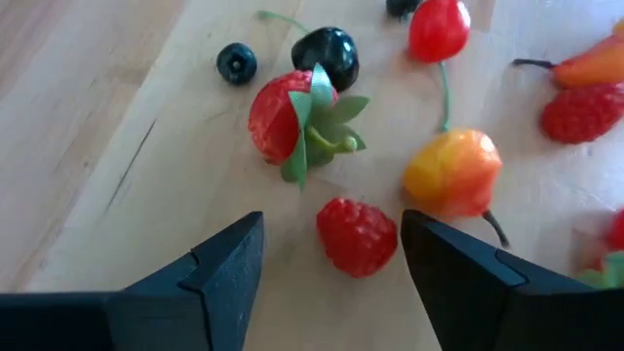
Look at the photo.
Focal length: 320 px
* **three-part gripper move to the strawberry at pixel (293, 116):** Left by 1.5 cm / up by 3.8 cm / back by 0.1 cm.
* **jaws-to-orange-yellow fruit at pixel (450, 174) translation:** Right by 3.2 cm / up by 2.2 cm / back by 0.5 cm.
* **fingertips to the red raspberry at pixel (358, 237):** 1.2 cm.
